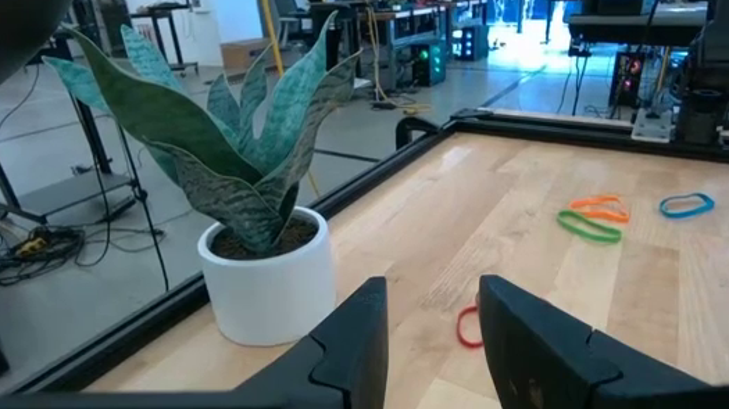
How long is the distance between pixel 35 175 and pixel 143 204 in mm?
1083

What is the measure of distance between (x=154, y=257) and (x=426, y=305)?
6.755 feet

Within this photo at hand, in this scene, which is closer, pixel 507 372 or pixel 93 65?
pixel 507 372

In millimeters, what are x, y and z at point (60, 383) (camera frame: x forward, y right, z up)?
(297, -196, -116)

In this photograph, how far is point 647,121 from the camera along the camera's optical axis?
2.292ft

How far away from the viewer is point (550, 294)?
0.365m

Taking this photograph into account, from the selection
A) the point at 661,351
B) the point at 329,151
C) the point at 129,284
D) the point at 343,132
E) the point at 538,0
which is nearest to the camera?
the point at 661,351

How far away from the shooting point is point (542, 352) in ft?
0.227

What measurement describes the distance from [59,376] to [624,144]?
71.5cm

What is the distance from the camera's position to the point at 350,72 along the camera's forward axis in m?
0.253

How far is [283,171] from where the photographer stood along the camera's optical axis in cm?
28.7

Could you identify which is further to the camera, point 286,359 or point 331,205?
point 331,205

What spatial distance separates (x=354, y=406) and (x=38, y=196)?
3.186 meters

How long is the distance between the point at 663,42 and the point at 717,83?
562mm

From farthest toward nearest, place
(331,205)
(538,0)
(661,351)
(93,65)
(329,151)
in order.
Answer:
1. (538,0)
2. (329,151)
3. (331,205)
4. (661,351)
5. (93,65)

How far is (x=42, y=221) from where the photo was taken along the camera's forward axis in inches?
93.84

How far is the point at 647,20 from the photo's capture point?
986 millimetres

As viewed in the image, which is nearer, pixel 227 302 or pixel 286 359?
pixel 286 359

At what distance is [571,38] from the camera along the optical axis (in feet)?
3.955

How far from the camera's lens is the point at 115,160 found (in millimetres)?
3175

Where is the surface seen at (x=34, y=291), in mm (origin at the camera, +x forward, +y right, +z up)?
(1958, -1396, -372)

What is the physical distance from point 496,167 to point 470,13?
4745mm

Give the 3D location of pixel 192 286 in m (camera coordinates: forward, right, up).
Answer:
(0.379, -0.142, -0.068)
